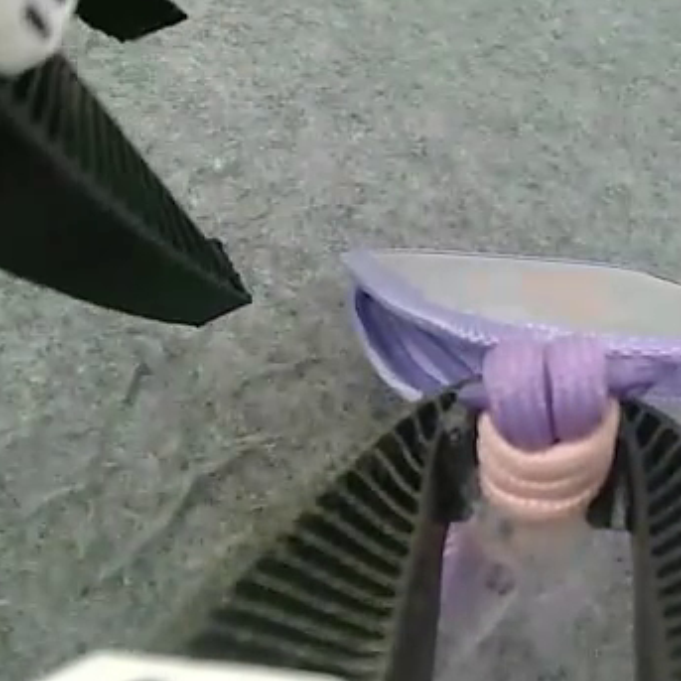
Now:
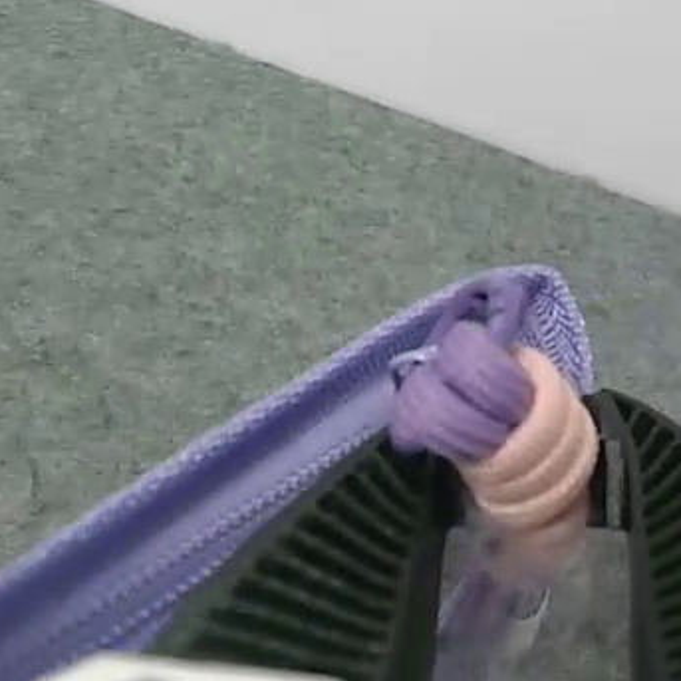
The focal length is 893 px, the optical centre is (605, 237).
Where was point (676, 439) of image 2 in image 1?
on the gripper
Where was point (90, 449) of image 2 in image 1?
[447, 243]
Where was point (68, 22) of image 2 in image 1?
out of view
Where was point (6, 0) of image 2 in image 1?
out of view
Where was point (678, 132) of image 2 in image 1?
out of view
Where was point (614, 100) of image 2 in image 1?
out of view
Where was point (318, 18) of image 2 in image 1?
out of view
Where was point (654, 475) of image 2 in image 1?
on the gripper
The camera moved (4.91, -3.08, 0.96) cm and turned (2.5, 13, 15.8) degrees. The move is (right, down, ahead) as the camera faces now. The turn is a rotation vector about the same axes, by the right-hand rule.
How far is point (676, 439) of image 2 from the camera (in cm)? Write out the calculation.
In image 1: it moves with the camera, so can't triangulate
Depth ≈ 11.1 cm
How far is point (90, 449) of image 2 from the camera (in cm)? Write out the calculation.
In image 1: (447, 243)
Lens distortion: small
With the camera's turn undone = (447, 243) rotated by (-2.5, -13, -15.8) degrees = (241, 359)
Shift in x = 241 − 90 = 151 px
Pixels from centre = 241 − 605 = -364 px
Depth = (focal length × move right − pixels from centre × move ahead) ÷ shift = (893 × 4.91 − (-364) × 0.96) ÷ 151 = (4384.63 − (-349.44)) ÷ 151 = 4734.07 ÷ 151 = 31.4 cm
